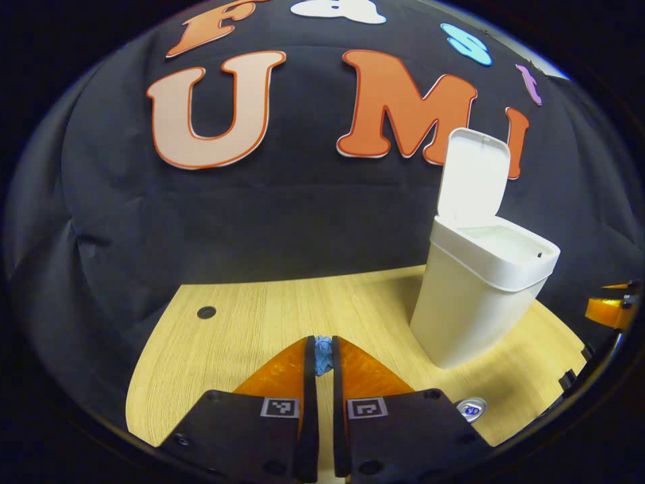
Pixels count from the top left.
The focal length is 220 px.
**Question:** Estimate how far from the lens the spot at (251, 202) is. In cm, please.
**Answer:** 49.7

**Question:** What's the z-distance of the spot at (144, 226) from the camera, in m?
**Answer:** 0.465

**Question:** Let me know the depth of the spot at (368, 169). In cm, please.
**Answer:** 48.0

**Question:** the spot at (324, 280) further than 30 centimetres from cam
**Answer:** Yes.

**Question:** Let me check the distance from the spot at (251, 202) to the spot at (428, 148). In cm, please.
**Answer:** 46.3

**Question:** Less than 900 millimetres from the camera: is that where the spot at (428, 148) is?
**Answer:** Yes.

